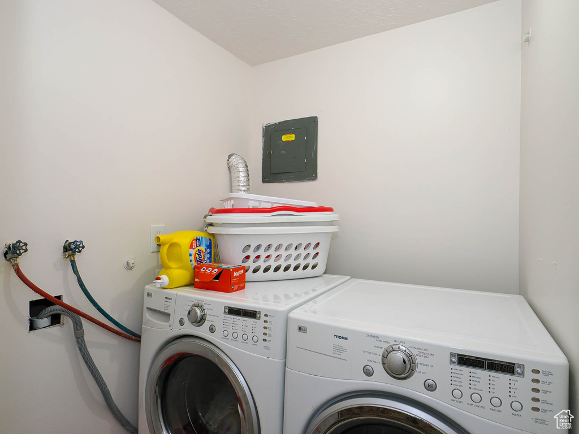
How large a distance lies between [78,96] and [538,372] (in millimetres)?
1636

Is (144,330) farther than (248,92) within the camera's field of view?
No

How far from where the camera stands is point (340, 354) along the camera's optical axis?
0.85 meters

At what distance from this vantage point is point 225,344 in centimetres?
104

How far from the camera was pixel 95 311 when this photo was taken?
126 centimetres

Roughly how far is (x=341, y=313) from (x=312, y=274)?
539 mm

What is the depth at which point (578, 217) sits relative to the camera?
68cm

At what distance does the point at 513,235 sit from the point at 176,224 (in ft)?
5.16

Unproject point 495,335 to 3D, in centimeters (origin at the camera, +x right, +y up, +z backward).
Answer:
(52, -30, -80)

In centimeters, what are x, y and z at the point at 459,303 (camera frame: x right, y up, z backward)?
(59, -30, -110)

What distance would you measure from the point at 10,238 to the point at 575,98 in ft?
5.31

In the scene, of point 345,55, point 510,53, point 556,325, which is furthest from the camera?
point 345,55

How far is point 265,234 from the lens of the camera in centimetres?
133

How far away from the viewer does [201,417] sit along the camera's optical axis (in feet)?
4.02

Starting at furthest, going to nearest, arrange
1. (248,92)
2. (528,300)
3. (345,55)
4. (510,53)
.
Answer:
(248,92) > (345,55) > (510,53) > (528,300)

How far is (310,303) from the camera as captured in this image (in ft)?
3.53

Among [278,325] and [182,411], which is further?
[182,411]

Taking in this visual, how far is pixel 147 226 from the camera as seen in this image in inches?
56.9

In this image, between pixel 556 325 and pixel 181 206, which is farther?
pixel 181 206

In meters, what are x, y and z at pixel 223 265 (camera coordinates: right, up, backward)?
(-0.26, -0.19, -1.25)

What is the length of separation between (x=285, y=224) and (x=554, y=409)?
3.26ft

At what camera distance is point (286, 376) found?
3.05 ft

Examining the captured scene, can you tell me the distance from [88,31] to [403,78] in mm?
1427
